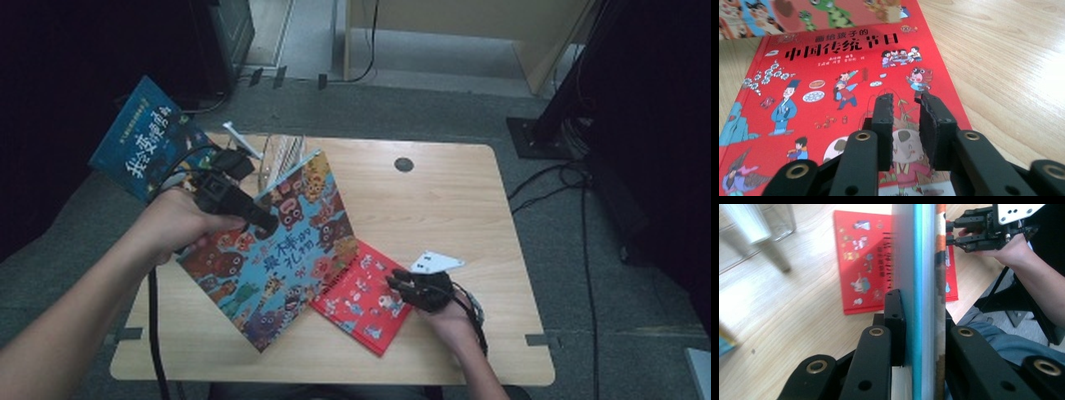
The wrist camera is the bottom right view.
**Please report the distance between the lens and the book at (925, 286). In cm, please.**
6.4 cm, roughly.

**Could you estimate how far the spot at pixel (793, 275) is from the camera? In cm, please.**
Around 27.7 cm.

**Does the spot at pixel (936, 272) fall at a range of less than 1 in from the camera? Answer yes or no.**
no

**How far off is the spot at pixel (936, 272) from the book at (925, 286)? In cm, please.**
Approximately 0.6 cm.

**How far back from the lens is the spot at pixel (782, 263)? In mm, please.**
230 mm from the camera.

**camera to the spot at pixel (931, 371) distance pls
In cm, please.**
It's about 6.4 cm away.

